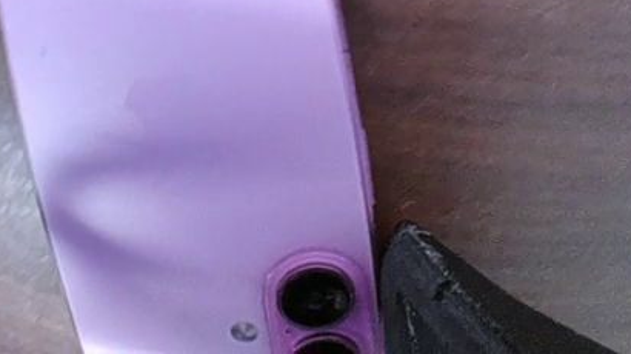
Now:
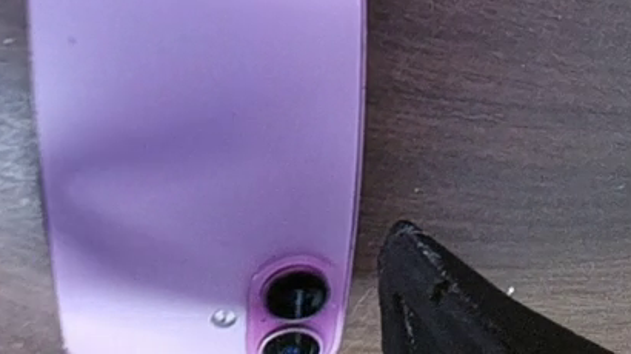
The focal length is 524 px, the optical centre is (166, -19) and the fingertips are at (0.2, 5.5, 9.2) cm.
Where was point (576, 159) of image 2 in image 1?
[607, 164]
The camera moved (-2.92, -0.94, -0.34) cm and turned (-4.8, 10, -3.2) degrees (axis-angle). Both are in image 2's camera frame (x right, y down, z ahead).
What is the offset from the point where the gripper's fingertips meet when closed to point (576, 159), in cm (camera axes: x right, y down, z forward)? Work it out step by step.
Match in image 1: (607, 164)
Lens distortion: too large to triangulate
Depth by eye ≈ 10.2 cm
Right of the camera ≈ 10.8 cm
Down from the camera ≈ 4.7 cm
Offset = (right, down, depth) - fingertips = (10.8, 4.7, 10.2) - (0.2, 5.5, 9.2) = (10.6, -0.8, 1.0) cm
Is that point where the fingertips would close? no
